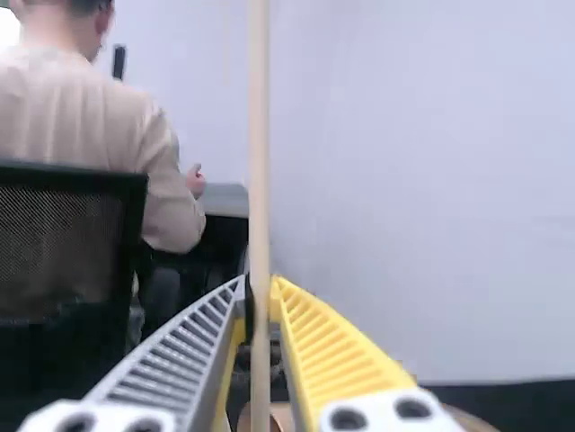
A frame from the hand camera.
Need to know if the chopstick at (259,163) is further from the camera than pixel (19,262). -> no
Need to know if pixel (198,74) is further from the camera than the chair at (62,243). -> yes
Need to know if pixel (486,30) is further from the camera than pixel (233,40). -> no
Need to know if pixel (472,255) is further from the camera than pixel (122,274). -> yes
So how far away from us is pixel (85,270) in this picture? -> About 590 mm.
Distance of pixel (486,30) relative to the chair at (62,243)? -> Somewhere around 1006 mm.
